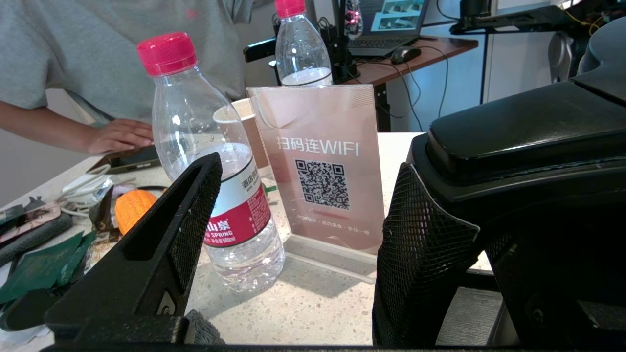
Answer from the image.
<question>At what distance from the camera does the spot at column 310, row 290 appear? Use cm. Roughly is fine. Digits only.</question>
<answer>27</answer>
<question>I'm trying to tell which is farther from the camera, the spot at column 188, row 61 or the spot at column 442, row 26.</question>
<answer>spot at column 442, row 26</answer>
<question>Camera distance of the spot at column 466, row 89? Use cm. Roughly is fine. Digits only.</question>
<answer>152</answer>
